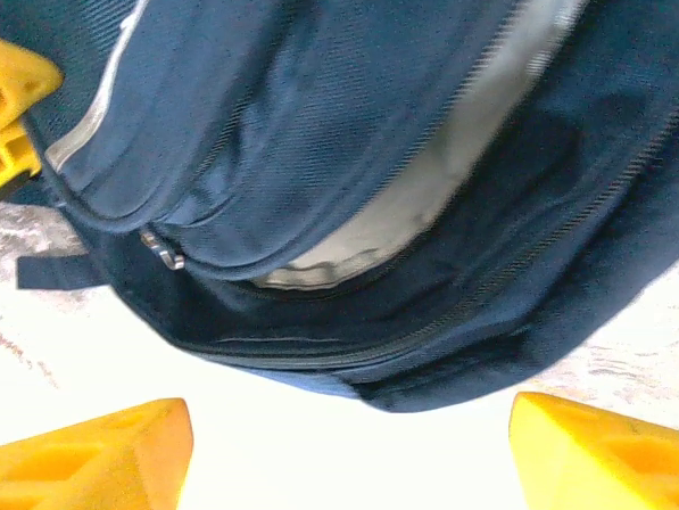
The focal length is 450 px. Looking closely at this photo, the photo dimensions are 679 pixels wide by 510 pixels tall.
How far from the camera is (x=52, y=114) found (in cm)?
16.5

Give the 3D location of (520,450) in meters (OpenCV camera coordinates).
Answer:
(0.037, 0.040, 0.090)

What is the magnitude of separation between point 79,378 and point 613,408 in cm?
32.8

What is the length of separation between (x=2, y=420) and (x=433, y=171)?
38.9cm

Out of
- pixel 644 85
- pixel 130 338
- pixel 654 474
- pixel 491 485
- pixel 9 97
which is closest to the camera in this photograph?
pixel 654 474

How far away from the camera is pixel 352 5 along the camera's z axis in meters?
0.10

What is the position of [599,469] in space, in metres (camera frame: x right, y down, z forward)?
(0.037, 0.031, 0.062)

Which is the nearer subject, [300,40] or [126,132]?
[300,40]

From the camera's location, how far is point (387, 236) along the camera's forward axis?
6.79 inches

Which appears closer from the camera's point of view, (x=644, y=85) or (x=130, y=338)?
(x=644, y=85)

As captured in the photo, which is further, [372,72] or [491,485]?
[491,485]

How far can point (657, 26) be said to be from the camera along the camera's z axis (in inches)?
4.00

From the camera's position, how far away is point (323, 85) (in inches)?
4.48

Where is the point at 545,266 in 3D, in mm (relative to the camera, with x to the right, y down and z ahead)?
(59, 3, 126)

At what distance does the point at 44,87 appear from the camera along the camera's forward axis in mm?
165

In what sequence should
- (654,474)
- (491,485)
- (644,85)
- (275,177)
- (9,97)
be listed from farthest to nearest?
(491,485) → (9,97) → (275,177) → (644,85) → (654,474)

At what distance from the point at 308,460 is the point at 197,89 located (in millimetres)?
196

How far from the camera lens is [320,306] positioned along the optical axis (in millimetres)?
175

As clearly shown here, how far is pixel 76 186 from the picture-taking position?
0.16 meters

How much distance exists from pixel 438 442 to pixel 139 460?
0.551ft

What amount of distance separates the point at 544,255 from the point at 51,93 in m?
0.18

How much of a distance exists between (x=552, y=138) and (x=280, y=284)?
0.12 meters

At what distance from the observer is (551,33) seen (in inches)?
5.16
